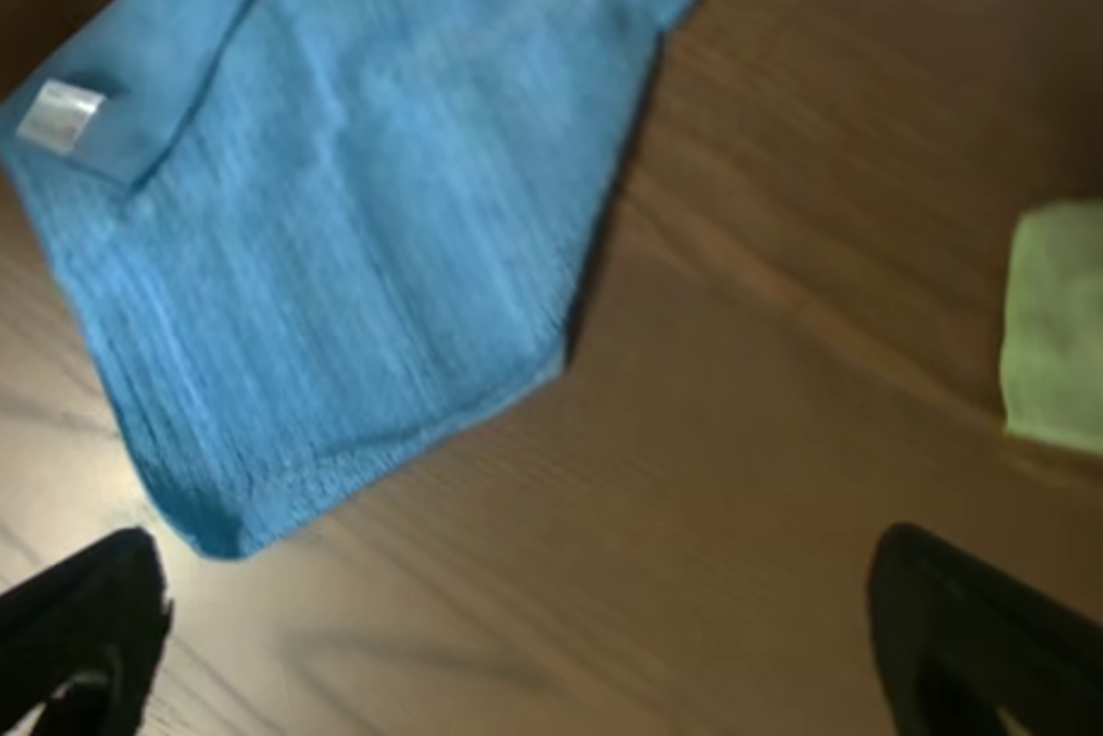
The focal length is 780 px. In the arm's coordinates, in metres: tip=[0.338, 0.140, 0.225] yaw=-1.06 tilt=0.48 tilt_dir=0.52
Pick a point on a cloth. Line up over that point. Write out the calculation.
Cloth: pixel (313, 208)
Where the gripper would land: (512, 415)
Error right in the picture ≈ -0.087 m
Error up in the picture ≈ 0.089 m
Picture right, in the arm's axes = (cos(yaw), sin(yaw)) = (cos(-1.06), sin(-1.06)) = (0.489, -0.872)
Picture up, in the arm's axes = (-sin(yaw), cos(yaw)) = (0.872, 0.489)
Move = error right × picture right + error up × picture up = -0.087 × (0.489, -0.872) + 0.089 × (0.872, 0.489) = (0.035, 0.119) m
Target = tip + move = (0.338, 0.140) + (0.035, 0.119) = (0.373, 0.259) m
Distance to move = √(0.035² + 0.119²) = 0.124 m
Already lined up (within 0.02 m)? 0.124 ≥ 0.02, so no
